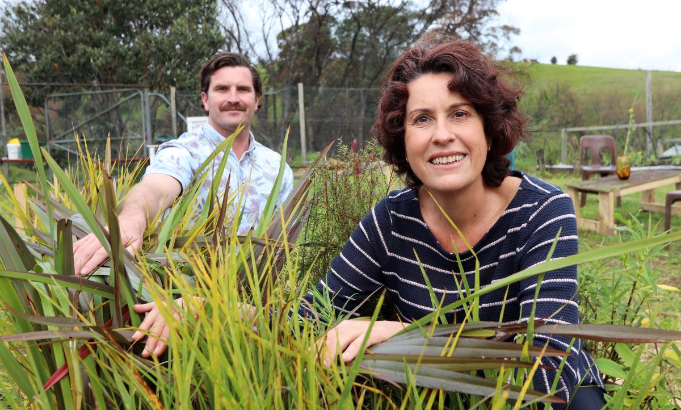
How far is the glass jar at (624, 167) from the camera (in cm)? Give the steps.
Edge pixels: (623, 154), (623, 180)
Real size ≈ 29.8 cm
Apparent size = 180 - 154 = 26 px
Focal length ≈ 530 px
Distance from the camera = focal length × real size / apparent size = 530 × 29.8 / 26 = 607.5 cm
